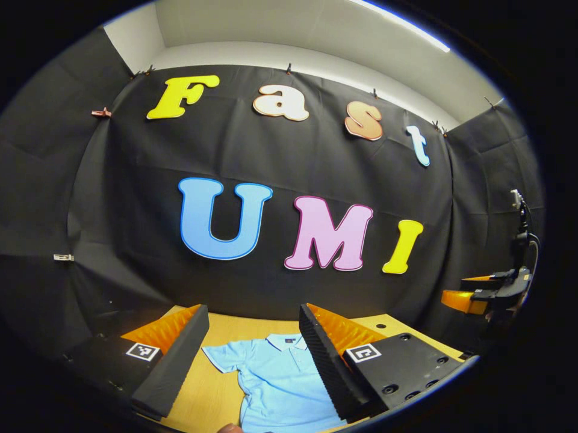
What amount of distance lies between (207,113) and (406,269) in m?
1.257

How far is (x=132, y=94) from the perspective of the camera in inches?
22.30

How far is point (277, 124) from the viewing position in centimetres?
71.8

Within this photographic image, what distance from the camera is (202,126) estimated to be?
651 mm

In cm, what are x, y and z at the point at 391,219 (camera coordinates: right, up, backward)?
(48.2, -1.5, -81.4)

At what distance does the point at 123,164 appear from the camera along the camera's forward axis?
56.7cm

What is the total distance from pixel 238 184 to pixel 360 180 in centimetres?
51.3

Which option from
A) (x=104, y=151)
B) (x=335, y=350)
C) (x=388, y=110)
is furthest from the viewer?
(x=388, y=110)

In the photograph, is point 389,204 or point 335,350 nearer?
point 335,350

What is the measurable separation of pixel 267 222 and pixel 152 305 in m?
0.673

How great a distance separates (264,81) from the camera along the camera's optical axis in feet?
2.364

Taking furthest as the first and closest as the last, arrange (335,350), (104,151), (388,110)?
(388,110) > (104,151) > (335,350)

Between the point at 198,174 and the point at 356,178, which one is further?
the point at 356,178

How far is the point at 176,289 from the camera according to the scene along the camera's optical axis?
2.161ft

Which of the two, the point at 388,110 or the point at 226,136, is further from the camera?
the point at 388,110

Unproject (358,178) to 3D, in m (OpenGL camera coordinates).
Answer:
(0.305, 0.182, -0.782)

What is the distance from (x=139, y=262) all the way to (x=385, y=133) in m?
1.354

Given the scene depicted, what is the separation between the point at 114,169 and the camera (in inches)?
21.88

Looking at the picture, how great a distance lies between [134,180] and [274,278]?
737mm

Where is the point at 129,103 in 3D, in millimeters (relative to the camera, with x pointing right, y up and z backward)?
(-782, 694, -565)

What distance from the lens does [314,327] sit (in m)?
0.106

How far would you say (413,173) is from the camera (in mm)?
859

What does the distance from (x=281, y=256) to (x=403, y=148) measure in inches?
35.34
